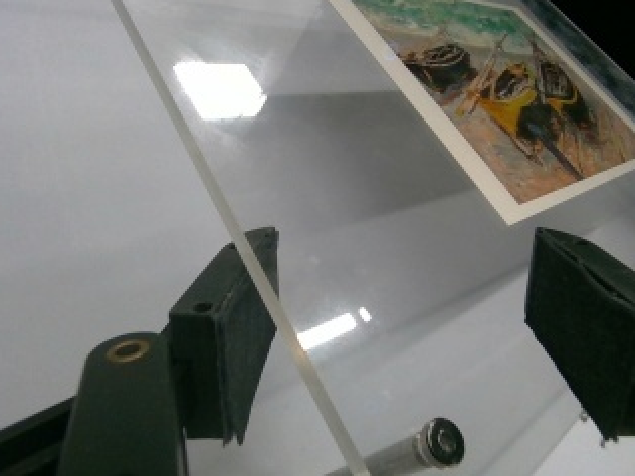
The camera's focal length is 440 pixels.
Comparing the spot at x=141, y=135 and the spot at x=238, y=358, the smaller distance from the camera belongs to the spot at x=238, y=358.
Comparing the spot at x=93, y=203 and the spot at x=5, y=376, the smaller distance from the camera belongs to the spot at x=5, y=376.
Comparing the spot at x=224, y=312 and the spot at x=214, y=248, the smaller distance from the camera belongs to the spot at x=224, y=312.
